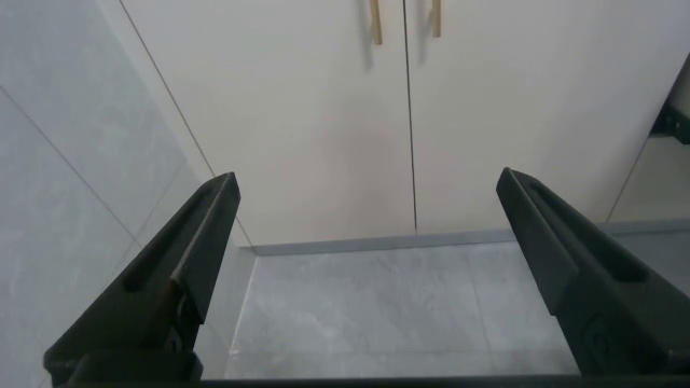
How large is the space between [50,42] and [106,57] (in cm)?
8.5

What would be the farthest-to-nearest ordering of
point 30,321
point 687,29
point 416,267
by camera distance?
point 416,267
point 687,29
point 30,321

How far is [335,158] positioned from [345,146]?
3.7 centimetres

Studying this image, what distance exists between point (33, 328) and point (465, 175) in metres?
0.70

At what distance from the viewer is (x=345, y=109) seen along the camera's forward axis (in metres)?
0.61

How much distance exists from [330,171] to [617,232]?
2.430ft

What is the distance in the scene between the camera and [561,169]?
2.251 ft

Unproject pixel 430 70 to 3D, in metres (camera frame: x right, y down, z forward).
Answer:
(0.138, -0.203, 0.558)

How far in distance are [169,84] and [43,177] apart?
25.1 cm

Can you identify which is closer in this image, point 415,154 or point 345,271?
point 415,154

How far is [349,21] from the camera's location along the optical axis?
510 millimetres

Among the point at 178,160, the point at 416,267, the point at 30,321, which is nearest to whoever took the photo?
the point at 30,321

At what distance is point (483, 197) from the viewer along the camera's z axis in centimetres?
75.1

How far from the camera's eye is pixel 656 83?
1.829 ft

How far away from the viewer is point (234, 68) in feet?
1.86

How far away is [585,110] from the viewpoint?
1.952 feet

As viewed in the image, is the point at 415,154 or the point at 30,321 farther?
the point at 415,154

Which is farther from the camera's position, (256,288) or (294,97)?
(256,288)

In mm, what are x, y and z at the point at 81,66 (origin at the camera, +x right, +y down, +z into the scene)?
(-356, -180, 473)

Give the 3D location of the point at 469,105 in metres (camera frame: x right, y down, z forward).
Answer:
(0.214, -0.159, 0.598)

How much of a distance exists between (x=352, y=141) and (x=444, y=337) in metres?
0.47

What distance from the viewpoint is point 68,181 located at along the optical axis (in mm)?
444

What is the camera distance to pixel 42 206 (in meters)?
0.41
